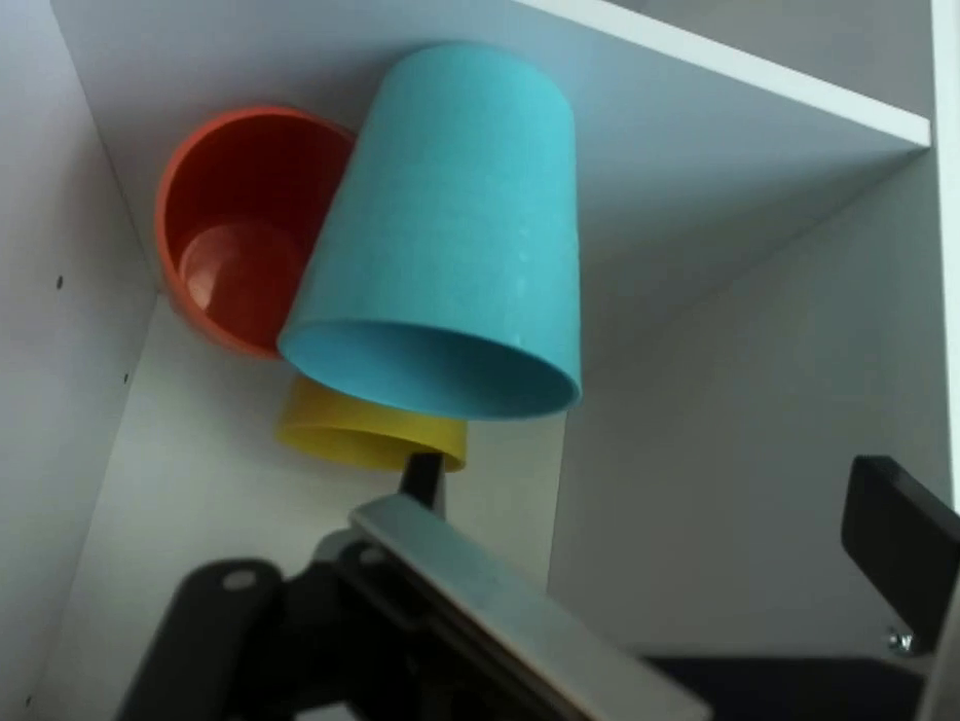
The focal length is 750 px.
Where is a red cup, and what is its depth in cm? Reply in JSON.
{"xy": [241, 242], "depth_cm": 28.7}
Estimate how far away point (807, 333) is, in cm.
25.2
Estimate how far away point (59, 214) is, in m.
0.244
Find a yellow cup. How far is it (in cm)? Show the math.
Location: (369, 424)
Edges: (284, 410), (465, 459)
Size in the image = sqrt((465 - 284)^2 + (459 - 410)^2) = 188 px
Real size ≈ 7.2 cm
Depth = focal length * real size / size in the image = 750 * 7.2 / 188 = 28.7 cm
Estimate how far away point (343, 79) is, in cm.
22.0
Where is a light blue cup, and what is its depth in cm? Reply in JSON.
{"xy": [462, 227], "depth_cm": 17.3}
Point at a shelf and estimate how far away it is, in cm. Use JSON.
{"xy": [729, 77], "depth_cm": 20.0}
